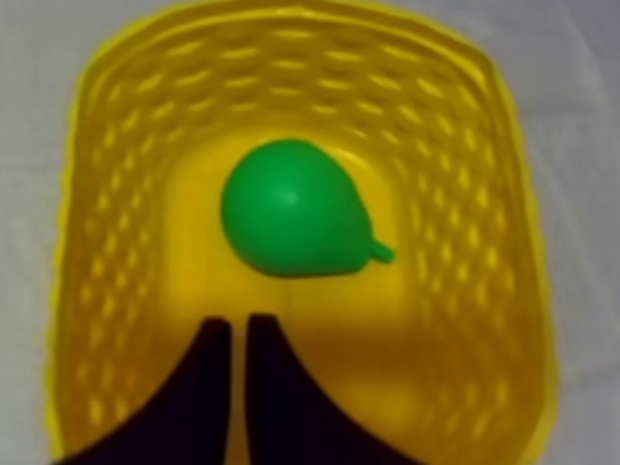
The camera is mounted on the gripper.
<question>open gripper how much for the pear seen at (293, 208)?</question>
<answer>I'd say 6.1 cm.</answer>
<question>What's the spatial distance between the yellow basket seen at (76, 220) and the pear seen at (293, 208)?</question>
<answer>Just about 9.1 cm.</answer>
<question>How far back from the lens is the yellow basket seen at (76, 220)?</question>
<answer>About 20.6 cm.</answer>
